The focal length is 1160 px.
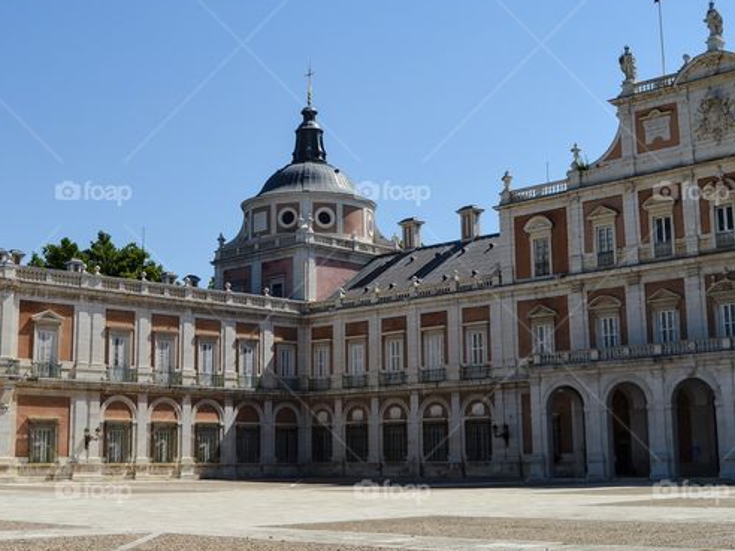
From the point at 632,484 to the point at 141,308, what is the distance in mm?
23757

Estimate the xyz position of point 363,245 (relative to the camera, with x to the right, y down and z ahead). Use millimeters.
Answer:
(-202, -1649, 63428)

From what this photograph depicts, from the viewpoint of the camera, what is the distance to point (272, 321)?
56427mm

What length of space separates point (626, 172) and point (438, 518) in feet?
97.0

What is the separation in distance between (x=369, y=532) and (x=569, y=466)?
1265 inches

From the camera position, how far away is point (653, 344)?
140 feet

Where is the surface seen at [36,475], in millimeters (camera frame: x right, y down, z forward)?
(-13295, 8029, 46837)

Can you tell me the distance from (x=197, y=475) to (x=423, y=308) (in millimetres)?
12511

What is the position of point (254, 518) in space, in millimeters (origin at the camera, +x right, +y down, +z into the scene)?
(-1755, 3783, 18187)

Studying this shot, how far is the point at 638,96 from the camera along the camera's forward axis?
44.7 metres

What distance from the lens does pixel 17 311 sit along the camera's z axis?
47250mm

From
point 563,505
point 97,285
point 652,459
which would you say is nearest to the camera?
point 563,505

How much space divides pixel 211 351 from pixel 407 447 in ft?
32.8

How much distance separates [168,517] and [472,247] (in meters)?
38.2

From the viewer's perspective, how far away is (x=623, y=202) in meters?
44.9

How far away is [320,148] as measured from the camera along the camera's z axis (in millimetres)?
68029

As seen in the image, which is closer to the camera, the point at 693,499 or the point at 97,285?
the point at 693,499

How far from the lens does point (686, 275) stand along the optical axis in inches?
1677

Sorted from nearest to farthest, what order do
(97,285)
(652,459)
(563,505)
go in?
1. (563,505)
2. (652,459)
3. (97,285)

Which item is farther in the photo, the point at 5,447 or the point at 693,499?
the point at 5,447

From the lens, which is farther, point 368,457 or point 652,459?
point 368,457

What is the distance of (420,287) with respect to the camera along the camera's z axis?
52652 millimetres

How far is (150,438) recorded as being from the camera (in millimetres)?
50781
